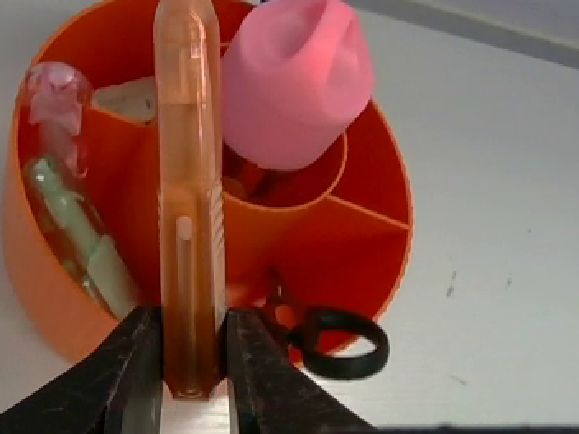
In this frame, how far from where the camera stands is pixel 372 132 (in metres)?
0.264

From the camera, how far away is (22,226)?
7.49 inches

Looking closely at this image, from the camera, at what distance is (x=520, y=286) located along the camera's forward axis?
395 mm

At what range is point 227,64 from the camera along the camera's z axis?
178 mm

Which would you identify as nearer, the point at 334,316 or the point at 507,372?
the point at 334,316

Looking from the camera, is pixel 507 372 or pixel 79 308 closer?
pixel 79 308

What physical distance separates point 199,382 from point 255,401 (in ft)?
0.128

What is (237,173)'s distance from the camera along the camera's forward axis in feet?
0.644

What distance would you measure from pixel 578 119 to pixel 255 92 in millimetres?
386

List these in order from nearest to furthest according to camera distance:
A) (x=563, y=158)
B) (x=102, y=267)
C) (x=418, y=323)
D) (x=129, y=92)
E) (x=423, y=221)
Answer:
(x=102, y=267) → (x=129, y=92) → (x=418, y=323) → (x=423, y=221) → (x=563, y=158)

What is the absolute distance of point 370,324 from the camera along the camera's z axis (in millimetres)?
208

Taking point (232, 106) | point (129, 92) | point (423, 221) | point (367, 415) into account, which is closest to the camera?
point (232, 106)

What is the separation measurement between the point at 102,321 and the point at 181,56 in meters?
0.092

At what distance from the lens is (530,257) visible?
40.8 centimetres

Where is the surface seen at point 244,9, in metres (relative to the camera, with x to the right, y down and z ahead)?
(-0.018, -0.079, 0.249)

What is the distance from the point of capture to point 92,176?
219mm

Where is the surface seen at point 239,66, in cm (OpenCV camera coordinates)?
(-1.4, -4.0, 17.2)

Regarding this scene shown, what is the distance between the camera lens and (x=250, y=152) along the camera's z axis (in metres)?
0.186

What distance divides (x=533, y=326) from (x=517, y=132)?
0.451 feet

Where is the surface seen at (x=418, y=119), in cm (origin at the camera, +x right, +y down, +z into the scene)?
(7.9, -6.0, 41.4)

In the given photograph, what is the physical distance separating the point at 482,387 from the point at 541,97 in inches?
9.07

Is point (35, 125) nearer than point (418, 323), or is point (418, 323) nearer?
point (35, 125)

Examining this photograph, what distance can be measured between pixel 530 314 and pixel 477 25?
0.219 metres
